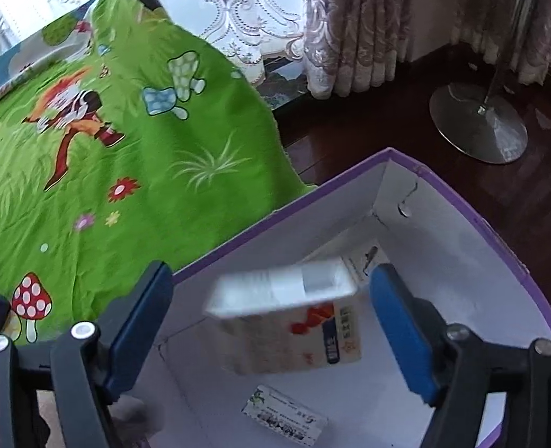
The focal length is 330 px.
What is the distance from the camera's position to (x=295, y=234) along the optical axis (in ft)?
0.954

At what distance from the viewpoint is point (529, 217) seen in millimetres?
847

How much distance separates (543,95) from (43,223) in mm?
1723

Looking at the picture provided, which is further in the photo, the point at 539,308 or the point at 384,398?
the point at 384,398

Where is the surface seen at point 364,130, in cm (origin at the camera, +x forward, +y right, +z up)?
(106.2, 30.8, 31.7)

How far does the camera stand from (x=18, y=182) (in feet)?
1.058

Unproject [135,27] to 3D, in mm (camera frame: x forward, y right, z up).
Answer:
(326, -177, 239)

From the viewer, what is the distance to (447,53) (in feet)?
3.884

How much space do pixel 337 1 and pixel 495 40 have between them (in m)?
0.822

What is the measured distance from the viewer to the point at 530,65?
92.8 centimetres

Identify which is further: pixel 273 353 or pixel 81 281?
pixel 273 353

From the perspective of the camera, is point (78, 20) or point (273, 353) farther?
point (78, 20)

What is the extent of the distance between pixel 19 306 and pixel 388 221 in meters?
0.391

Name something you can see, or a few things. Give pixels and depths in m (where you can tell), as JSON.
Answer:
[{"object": "red logo", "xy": [320, 313]}, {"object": "small flat white packet", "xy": [285, 415], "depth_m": 0.259}, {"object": "big purple-rimmed white cardboard bin", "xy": [468, 213], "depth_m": 0.238}]

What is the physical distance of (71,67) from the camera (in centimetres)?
44.6

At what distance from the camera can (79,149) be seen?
331mm

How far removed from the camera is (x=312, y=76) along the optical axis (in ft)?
3.245

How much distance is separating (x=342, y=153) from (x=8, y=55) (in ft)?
3.239
